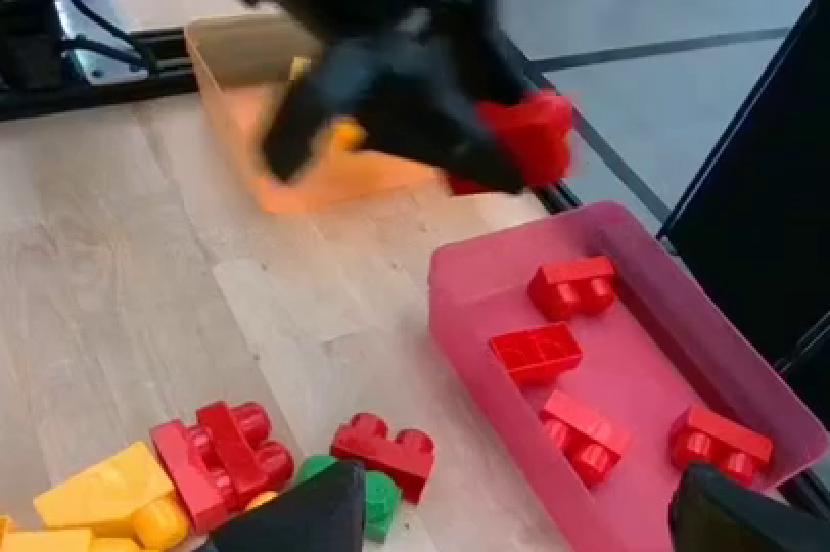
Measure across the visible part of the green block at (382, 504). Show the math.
Real span ≈ 4.0 cm
Edges: (382, 473), (382, 540)
Span in the image = 540 − 473 = 67 px
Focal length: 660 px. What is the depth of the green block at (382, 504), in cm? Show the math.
Distance from the camera = focal length × real span / span in the image = 660 × 4.0 / 67 = 39.4 cm
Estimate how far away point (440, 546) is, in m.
0.415
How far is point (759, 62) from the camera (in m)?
2.681
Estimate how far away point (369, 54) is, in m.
0.242
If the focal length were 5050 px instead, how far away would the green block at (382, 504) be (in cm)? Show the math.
Distance from the camera = focal length × real span / span in the image = 5050 × 4.0 / 67 = 301.5 cm
